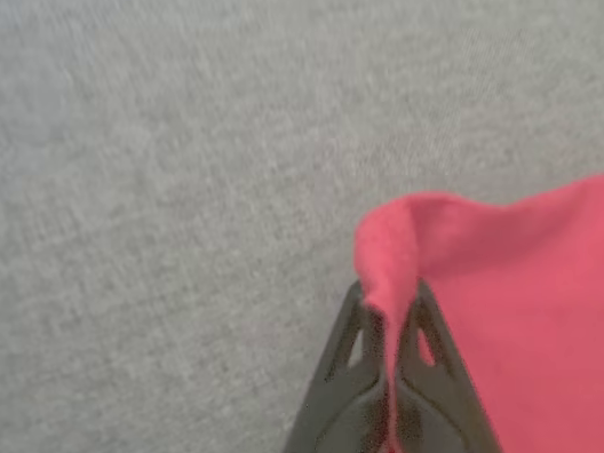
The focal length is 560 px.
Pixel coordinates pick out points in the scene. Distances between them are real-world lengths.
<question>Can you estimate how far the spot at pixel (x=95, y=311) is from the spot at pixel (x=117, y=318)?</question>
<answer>About 0.4 cm apart.</answer>
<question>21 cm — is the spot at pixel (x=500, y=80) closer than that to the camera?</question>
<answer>Yes.</answer>
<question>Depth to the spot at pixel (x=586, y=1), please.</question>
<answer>About 17.4 cm.</answer>
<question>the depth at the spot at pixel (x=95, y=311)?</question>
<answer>About 11.3 cm.</answer>
